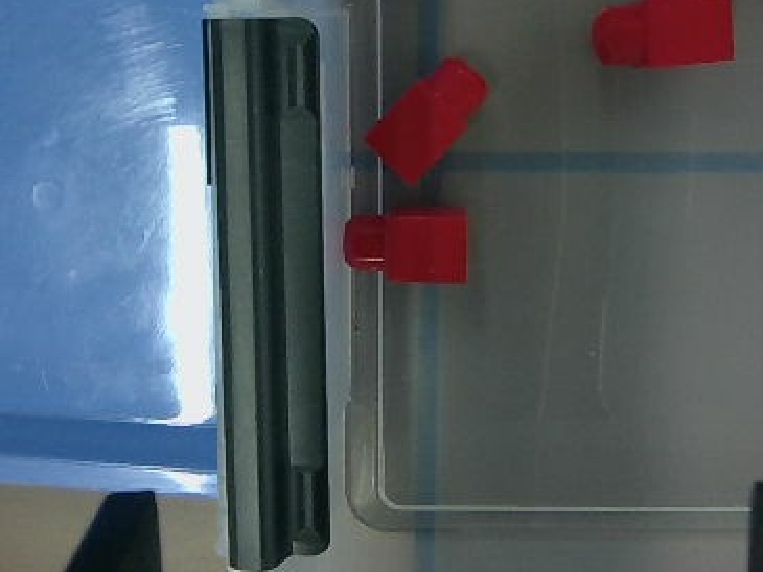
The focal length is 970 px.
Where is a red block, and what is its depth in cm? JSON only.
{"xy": [421, 126], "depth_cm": 42.7}
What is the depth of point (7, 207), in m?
0.48
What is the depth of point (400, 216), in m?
0.44
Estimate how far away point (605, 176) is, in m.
0.47
